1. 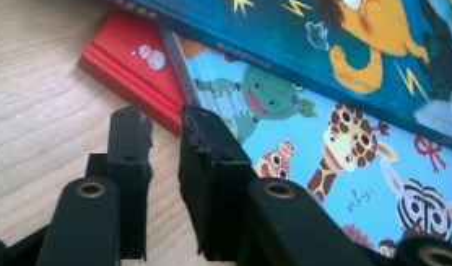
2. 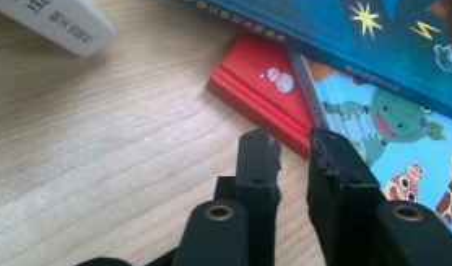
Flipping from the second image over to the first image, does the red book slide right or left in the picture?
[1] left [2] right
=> [1]
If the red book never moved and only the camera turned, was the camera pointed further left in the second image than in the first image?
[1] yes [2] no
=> [1]
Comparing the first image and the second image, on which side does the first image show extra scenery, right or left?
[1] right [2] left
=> [1]
